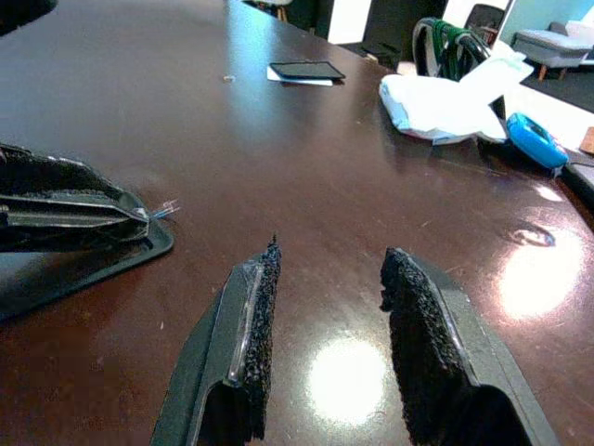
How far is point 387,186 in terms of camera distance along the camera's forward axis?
0.966ft

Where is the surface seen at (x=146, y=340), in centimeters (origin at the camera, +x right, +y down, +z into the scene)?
(-6.7, 5.4, 16.7)

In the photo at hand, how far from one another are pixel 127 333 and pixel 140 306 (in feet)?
0.049

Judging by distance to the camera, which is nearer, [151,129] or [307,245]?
[307,245]

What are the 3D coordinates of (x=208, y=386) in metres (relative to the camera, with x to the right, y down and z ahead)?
(-0.015, 0.030, 0.066)

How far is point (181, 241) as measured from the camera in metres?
0.218

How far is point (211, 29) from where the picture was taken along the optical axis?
1.966 ft

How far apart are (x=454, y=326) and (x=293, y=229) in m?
0.166

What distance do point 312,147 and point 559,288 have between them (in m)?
0.207

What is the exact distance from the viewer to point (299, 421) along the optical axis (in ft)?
0.490

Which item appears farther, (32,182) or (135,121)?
(135,121)

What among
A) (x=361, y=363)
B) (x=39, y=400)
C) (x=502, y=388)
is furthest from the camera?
(x=361, y=363)

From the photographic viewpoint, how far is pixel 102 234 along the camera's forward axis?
0.185 m

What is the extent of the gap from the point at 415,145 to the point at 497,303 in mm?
187

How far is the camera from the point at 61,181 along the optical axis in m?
0.183

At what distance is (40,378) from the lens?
149mm

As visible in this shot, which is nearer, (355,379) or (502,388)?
(502,388)

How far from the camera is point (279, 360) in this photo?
16.8 centimetres

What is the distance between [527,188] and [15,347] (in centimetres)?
36.0

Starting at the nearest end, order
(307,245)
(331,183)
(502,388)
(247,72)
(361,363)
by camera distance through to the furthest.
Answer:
(502,388) → (361,363) → (307,245) → (331,183) → (247,72)

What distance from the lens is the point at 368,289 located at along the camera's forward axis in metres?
0.207

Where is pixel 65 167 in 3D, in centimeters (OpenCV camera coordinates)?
(-11.2, -2.5, 18.2)

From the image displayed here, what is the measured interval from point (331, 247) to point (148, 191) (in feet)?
0.413
